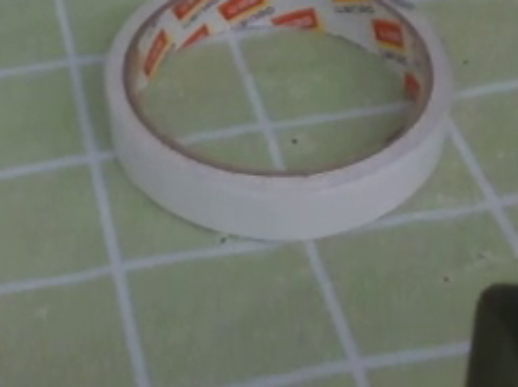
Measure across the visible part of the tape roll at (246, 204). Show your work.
Real size ≈ 9.2 cm
Edge pixels: (110, 119), (451, 88)
Apparent size = √((451 − 110)² + (119 − 88)²) = 342 px
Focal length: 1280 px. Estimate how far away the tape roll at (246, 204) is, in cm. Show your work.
Distance = focal length × real size / apparent size = 1280 × 9.2 / 342 = 34.4 cm
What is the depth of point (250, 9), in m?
0.397
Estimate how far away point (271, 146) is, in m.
0.360
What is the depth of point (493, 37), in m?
0.388
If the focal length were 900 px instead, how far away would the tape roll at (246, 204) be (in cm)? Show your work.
Distance = focal length × real size / apparent size = 900 × 9.2 / 342 = 24.2 cm
